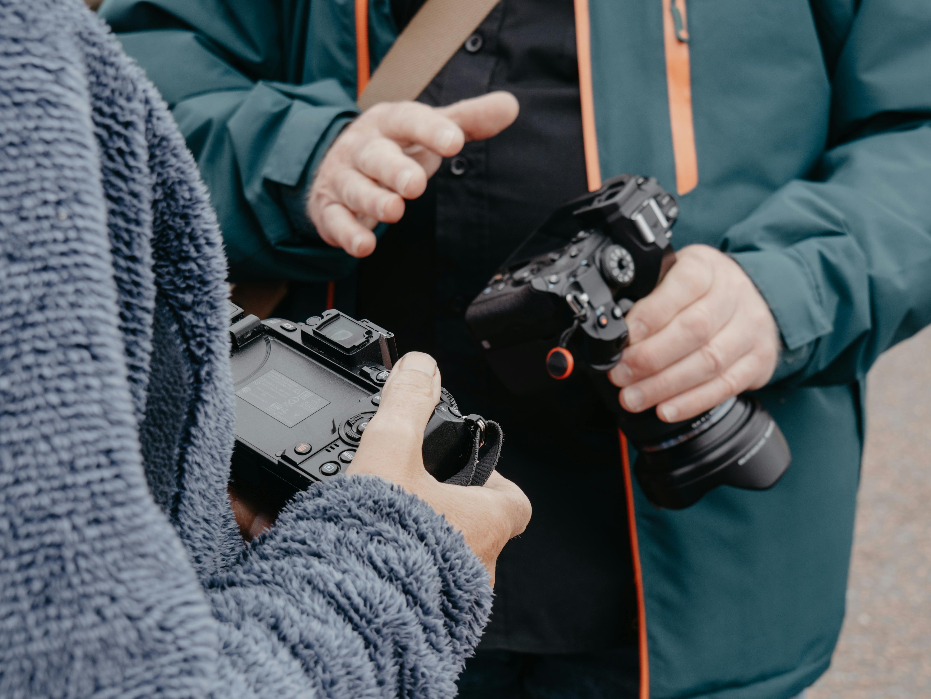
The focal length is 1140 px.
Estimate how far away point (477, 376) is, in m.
0.748
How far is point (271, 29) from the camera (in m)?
0.767
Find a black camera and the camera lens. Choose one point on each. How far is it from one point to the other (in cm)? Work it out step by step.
Black camera: at (591, 337), depth: about 63.5 cm
Camera lens: at (708, 451), depth: about 66.8 cm
Gap across the image: about 9.8 cm
Depth gap = 66.8 - 63.5 = 3.3 cm
Distance = sqrt(gap across the image^2 + depth gap^2) = sqrt(9.8^2 + 3.3^2) = 10.3 cm
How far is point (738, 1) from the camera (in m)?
0.687
